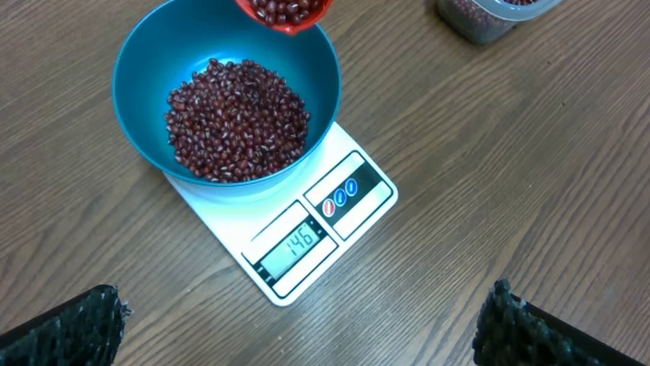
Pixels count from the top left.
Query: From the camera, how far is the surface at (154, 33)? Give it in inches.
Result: 11.3 inches
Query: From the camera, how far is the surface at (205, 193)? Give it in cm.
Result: 31.4 centimeters
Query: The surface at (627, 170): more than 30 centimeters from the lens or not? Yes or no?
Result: Yes
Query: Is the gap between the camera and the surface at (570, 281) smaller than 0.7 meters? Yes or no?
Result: Yes
